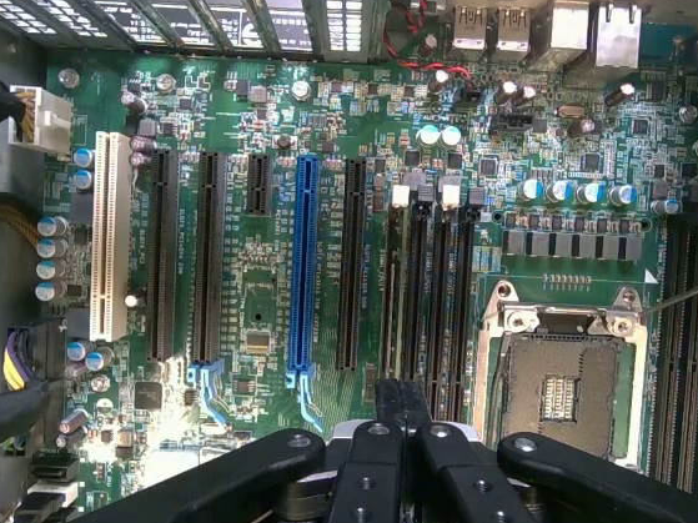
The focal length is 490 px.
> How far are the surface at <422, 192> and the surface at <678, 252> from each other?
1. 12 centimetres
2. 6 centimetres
1
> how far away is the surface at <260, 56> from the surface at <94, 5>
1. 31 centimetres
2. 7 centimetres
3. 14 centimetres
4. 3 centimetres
2
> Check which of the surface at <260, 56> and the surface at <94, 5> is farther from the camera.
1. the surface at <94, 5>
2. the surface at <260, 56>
2
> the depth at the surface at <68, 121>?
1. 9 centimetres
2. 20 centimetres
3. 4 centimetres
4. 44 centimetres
2
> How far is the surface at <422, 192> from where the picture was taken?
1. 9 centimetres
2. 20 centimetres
2
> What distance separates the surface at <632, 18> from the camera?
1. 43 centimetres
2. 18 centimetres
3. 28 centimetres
2
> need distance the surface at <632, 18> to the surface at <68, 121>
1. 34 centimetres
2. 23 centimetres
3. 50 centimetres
2
